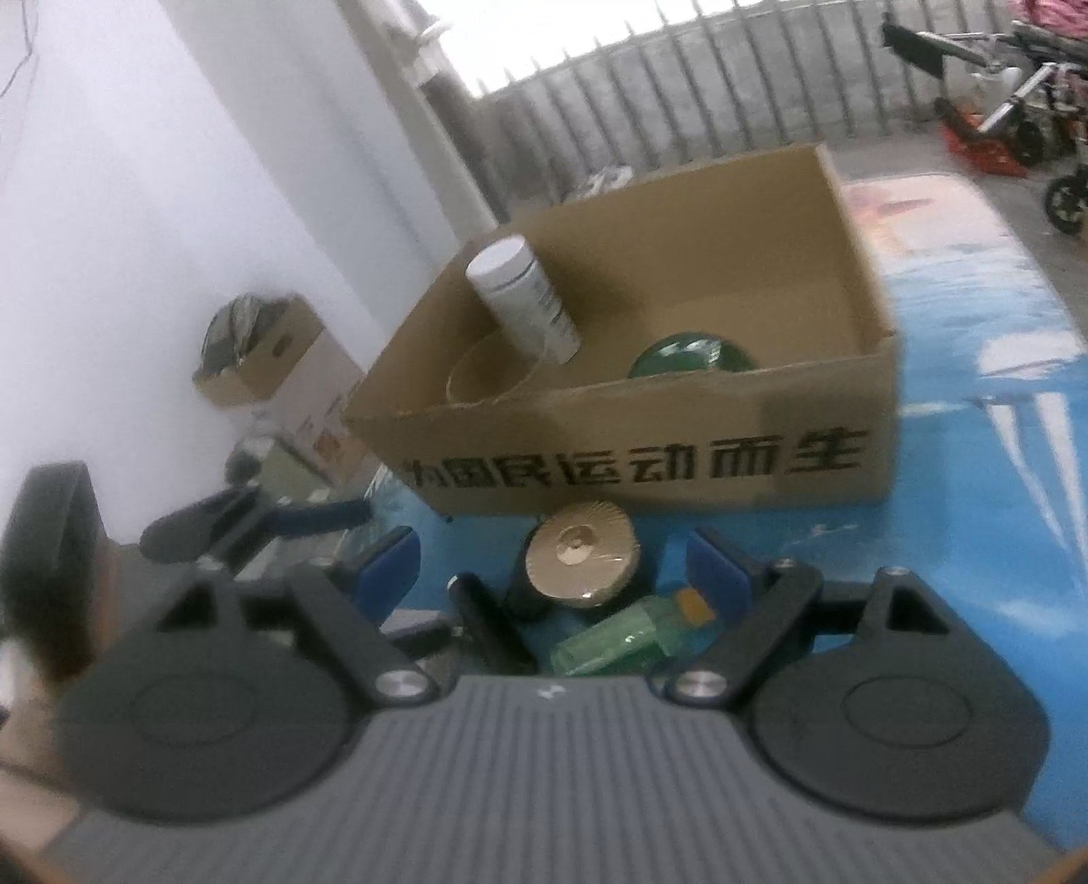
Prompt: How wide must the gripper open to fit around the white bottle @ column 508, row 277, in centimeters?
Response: 5.1

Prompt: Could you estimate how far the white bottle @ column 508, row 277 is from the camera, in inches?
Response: 14.6

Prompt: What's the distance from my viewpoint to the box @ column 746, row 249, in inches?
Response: 14.2

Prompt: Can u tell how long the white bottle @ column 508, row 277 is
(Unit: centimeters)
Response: 11.3

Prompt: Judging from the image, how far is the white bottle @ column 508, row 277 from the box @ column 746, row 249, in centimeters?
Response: 18.7

